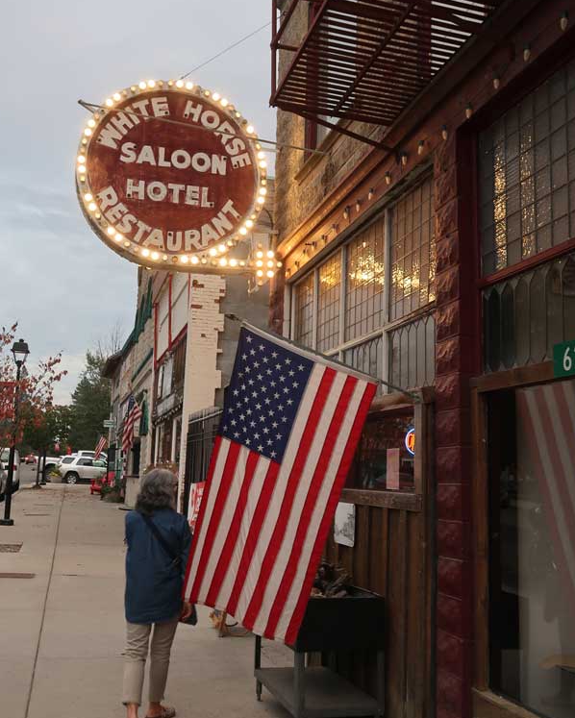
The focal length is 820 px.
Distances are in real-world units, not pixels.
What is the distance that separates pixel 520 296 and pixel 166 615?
3.11 meters

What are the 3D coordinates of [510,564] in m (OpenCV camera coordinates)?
(1.26, 1.16, 4.69)

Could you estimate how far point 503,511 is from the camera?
4.74 metres

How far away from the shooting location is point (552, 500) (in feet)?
14.9

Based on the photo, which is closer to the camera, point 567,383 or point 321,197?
point 567,383

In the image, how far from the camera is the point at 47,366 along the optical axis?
68.7 ft

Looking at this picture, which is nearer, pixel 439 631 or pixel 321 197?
pixel 439 631

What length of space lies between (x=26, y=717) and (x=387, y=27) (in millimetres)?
5174

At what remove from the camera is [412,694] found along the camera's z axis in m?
5.15

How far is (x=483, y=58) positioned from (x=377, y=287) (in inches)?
93.7

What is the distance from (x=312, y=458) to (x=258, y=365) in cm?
70

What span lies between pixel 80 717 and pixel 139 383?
23901 millimetres

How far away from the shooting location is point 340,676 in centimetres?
623

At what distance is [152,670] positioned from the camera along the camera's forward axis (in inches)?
222

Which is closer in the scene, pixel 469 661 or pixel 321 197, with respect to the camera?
pixel 469 661

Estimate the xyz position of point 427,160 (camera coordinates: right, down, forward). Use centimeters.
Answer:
(99, -141, 584)

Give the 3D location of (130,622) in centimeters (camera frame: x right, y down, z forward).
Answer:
(-107, 178, 554)

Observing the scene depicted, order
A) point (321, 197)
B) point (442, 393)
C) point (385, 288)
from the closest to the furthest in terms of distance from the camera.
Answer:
1. point (442, 393)
2. point (385, 288)
3. point (321, 197)

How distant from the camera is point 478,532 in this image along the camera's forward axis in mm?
4759

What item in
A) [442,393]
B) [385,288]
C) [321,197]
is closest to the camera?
[442,393]

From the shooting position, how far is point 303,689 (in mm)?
5302

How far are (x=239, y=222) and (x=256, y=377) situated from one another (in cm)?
346

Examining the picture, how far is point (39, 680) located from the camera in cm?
649
